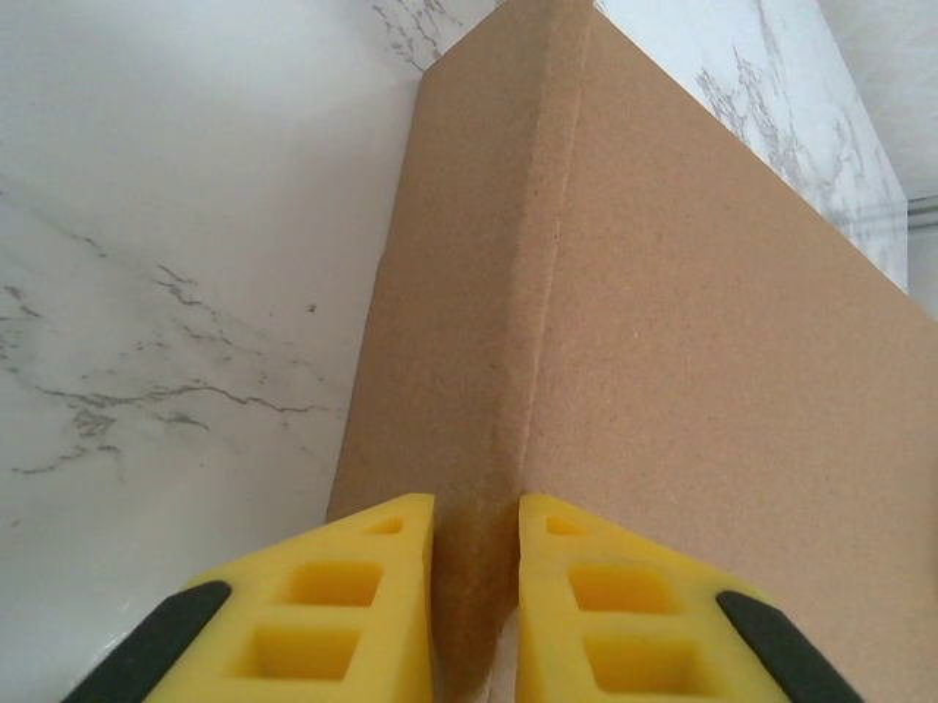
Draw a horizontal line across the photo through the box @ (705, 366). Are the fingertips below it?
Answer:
yes
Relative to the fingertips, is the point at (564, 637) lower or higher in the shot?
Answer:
lower
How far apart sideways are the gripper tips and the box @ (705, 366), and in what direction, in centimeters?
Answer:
right: 5.4cm
